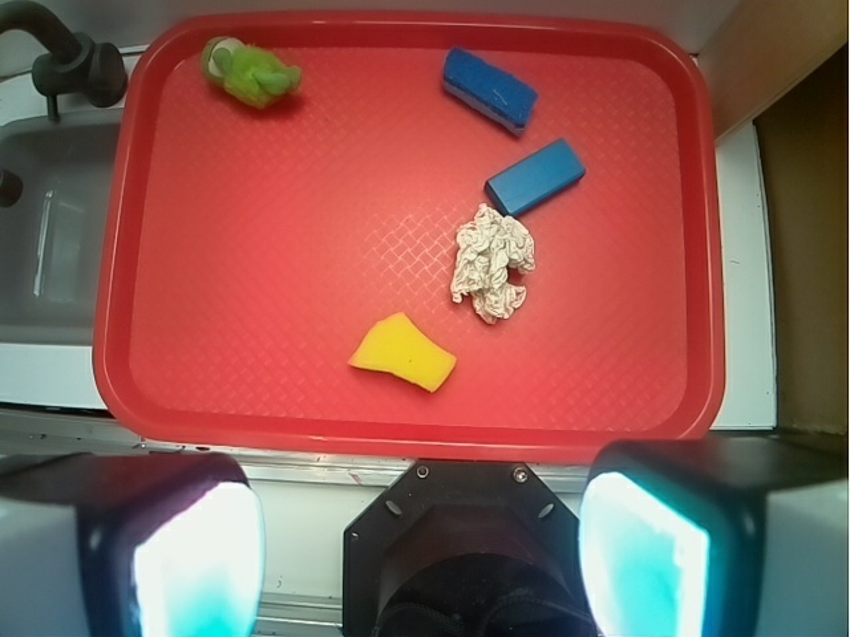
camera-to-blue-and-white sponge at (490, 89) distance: 29 cm
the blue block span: 7 cm
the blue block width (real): 3 cm
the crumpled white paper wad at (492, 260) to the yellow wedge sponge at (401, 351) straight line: 8 cm
